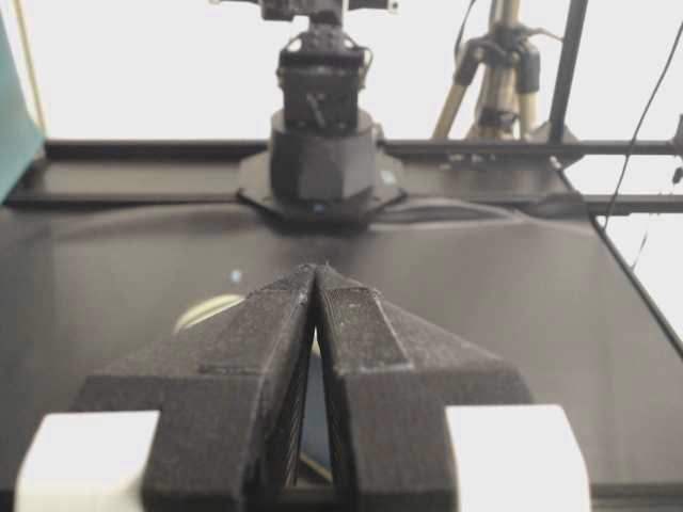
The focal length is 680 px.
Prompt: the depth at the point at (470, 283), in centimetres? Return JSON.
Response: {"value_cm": 67.8}

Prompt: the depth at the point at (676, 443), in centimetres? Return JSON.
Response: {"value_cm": 49.2}

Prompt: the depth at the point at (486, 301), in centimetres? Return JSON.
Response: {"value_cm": 64.9}

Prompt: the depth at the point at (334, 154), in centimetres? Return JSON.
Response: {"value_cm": 75.5}

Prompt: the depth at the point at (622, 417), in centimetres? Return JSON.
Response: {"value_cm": 51.4}

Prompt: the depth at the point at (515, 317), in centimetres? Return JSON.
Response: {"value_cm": 62.7}

